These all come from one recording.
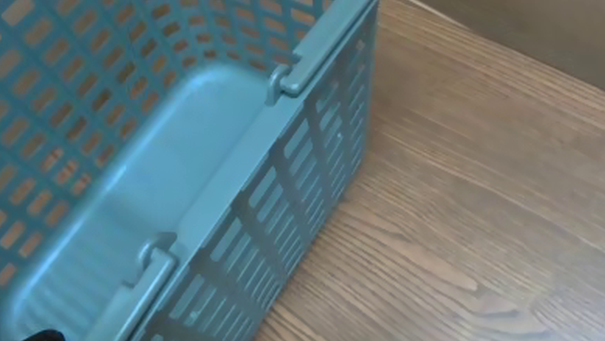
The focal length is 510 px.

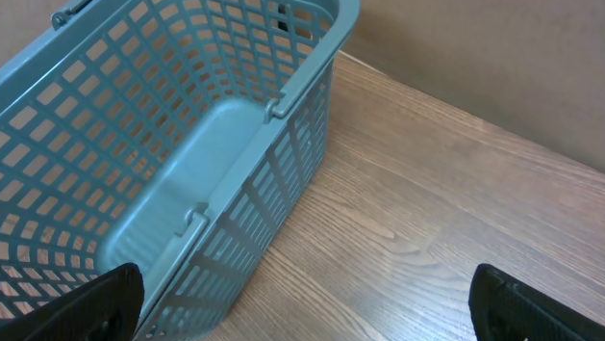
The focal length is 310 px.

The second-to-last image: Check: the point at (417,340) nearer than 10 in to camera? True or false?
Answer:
False.
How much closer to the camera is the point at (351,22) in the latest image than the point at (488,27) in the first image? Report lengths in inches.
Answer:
12.3 in.
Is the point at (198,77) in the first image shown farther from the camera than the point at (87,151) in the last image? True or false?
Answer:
True.
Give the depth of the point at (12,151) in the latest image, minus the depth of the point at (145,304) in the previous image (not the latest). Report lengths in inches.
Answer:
5.2 in.
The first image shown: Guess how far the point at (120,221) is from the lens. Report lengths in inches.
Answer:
Roughly 20.5 in.
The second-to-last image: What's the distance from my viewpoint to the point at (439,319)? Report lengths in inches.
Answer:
Roughly 17.4 in.
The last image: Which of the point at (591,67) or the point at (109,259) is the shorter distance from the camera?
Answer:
The point at (591,67).
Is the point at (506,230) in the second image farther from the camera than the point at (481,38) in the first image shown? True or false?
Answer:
False.
